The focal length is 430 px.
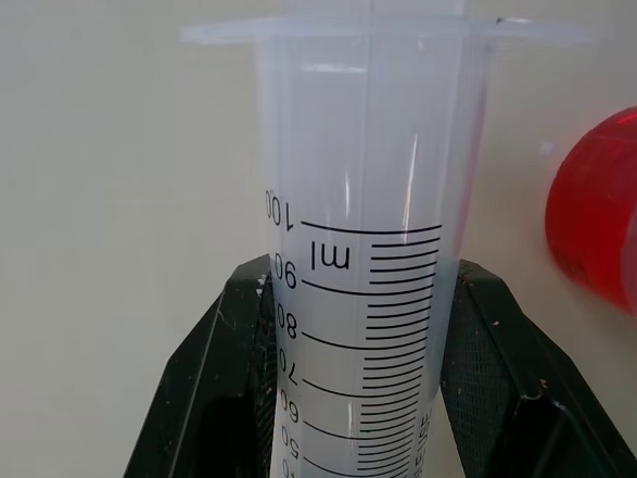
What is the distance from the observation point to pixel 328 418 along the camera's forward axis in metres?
0.084

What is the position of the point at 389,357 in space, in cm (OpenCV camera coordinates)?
(1.3, 2.1, 7.7)

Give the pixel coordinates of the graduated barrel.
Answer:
(369, 241)

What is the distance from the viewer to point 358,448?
0.085 m

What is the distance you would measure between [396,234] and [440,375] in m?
0.036

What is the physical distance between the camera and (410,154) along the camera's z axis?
6.6 centimetres

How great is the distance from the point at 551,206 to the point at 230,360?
0.106m

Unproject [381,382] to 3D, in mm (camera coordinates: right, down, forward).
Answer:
(12, 26, 79)

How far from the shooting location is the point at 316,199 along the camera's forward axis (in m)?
0.068

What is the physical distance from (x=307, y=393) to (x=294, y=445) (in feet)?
0.051

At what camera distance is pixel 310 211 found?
6.9 cm

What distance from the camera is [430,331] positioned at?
0.078 m

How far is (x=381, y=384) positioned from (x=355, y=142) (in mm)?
44

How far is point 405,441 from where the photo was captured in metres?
0.087

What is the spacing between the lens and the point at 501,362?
62 millimetres
